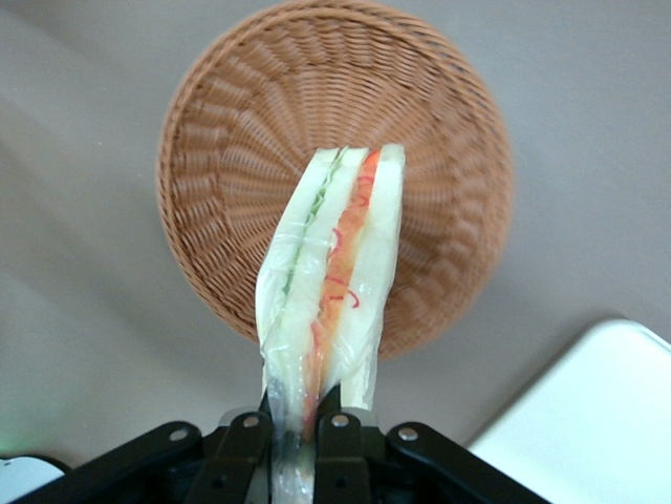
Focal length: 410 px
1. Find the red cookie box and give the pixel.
no red cookie box in this image
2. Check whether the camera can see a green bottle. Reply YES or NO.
NO
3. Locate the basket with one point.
(241,137)
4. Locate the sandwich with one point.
(333,284)
